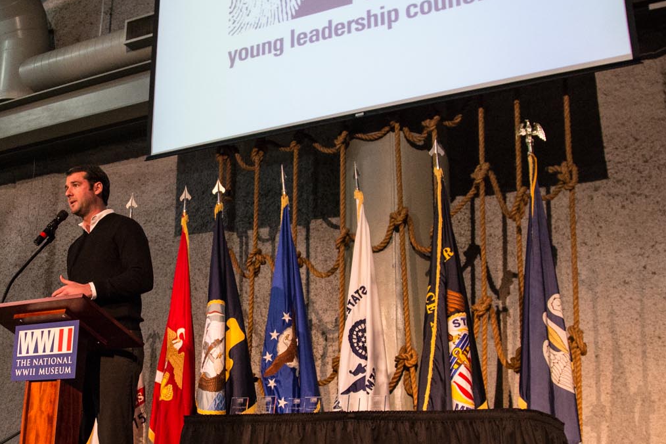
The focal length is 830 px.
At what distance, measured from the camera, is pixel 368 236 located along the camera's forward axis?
12.8 ft

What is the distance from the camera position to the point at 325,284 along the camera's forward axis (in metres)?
4.56

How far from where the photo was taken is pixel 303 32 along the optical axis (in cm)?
412

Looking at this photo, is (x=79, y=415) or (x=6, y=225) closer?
(x=79, y=415)

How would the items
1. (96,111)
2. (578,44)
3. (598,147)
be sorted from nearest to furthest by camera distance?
(578,44) < (598,147) < (96,111)

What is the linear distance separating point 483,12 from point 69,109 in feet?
9.13

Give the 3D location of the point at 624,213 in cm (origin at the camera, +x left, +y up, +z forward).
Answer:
(-134, 4, 412)

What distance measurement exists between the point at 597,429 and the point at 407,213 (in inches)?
49.8

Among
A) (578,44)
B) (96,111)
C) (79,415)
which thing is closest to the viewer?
(79,415)

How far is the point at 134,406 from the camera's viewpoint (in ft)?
8.07

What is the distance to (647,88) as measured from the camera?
4263mm

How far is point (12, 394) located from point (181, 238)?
1853mm

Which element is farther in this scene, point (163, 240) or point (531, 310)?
point (163, 240)

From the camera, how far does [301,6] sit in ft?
13.7

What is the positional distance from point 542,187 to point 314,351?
140cm

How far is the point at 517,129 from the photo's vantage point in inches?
154

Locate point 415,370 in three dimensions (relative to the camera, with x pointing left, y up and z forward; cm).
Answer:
(-34, -63, 362)

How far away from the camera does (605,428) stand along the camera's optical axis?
3853mm

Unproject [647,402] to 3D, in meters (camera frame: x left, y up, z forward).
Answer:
(-1.35, -0.79, 3.83)

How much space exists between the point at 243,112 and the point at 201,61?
448 millimetres

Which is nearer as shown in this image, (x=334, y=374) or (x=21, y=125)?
(x=334, y=374)

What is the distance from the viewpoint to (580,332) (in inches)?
141

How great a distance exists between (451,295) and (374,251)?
1.47ft
